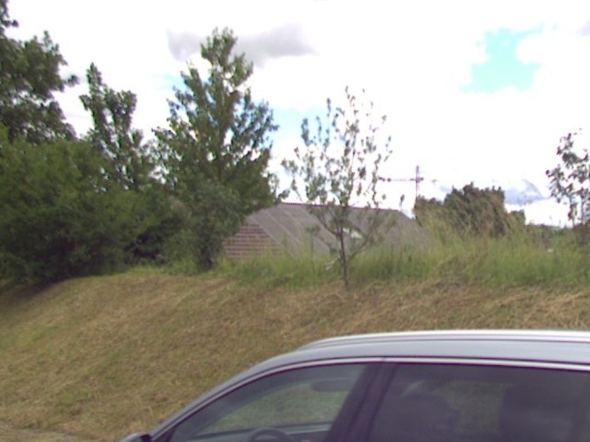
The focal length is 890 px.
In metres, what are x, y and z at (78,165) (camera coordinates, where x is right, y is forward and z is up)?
(-5.27, 22.52, 1.29)

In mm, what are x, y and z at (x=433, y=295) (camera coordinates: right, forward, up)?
(1678, 10553, -876)

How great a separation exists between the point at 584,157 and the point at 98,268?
1557 cm

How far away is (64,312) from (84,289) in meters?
1.42

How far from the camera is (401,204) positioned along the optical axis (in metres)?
12.7

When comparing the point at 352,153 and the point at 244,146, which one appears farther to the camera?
the point at 244,146

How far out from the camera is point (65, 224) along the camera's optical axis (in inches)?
837

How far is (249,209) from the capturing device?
18.7 meters

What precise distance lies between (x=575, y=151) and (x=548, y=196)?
604 mm

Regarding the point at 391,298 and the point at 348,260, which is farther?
the point at 348,260

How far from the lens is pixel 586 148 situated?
10.5 metres

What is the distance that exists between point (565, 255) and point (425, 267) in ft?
7.81

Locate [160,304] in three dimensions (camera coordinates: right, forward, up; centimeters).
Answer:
(-233, 1563, -143)

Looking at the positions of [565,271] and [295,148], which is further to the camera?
[295,148]

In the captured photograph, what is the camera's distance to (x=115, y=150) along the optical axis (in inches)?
1093

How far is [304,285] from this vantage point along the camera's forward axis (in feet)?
43.4

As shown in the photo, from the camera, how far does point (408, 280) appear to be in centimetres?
1163

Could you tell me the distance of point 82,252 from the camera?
70.1ft

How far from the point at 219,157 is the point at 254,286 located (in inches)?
229

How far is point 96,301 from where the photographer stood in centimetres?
1801

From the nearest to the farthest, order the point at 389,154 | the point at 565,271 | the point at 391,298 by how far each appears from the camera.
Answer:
the point at 565,271 < the point at 391,298 < the point at 389,154

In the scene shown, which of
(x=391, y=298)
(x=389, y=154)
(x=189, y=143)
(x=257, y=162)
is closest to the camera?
(x=391, y=298)

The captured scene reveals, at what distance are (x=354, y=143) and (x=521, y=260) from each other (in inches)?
121
